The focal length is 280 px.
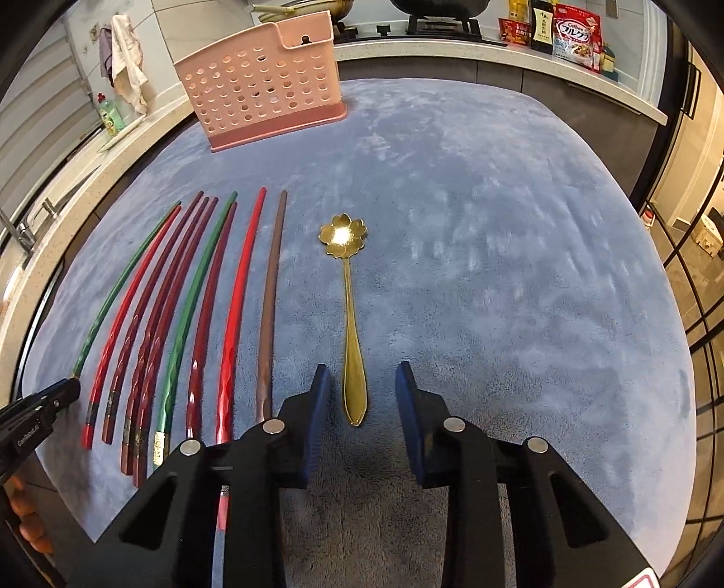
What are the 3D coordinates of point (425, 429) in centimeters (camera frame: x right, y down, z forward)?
(1.8, 3.7, 7.6)

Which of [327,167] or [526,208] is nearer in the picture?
[526,208]

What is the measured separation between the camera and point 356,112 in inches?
11.26

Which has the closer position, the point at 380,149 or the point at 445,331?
the point at 445,331

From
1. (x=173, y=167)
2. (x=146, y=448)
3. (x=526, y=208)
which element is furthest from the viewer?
(x=173, y=167)

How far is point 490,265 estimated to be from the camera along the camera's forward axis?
0.482ft

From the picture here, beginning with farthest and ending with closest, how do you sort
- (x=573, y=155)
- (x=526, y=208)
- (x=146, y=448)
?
1. (x=573, y=155)
2. (x=526, y=208)
3. (x=146, y=448)

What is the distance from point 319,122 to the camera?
27.4 cm

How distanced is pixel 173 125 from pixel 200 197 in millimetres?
444

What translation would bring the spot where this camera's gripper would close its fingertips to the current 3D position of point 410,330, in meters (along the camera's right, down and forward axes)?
(0.021, -0.024, 0.004)

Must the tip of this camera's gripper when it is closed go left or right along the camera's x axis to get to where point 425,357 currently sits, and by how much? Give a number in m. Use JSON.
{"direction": "right", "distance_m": 0.027}

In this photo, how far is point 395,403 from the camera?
4.62 inches

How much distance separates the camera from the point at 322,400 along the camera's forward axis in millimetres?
97

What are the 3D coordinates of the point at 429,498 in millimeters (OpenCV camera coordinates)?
(27, 80, 93)

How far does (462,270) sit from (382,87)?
1.246ft

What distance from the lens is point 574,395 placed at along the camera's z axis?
0.103m

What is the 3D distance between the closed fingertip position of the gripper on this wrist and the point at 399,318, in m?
0.035

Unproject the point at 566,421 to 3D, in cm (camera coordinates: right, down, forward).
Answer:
(9.6, 5.5, 9.8)

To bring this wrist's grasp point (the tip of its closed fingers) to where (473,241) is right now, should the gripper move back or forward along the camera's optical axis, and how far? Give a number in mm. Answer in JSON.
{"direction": "forward", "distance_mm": 27}

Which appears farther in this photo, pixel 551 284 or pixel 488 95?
pixel 488 95

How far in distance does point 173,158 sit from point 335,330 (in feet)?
1.389

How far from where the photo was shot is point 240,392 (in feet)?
0.417

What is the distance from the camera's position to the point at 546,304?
0.425 feet

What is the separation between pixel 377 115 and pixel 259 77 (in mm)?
144

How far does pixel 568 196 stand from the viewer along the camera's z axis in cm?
17.2

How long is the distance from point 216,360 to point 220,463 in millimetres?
85

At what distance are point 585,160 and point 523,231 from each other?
0.576 feet
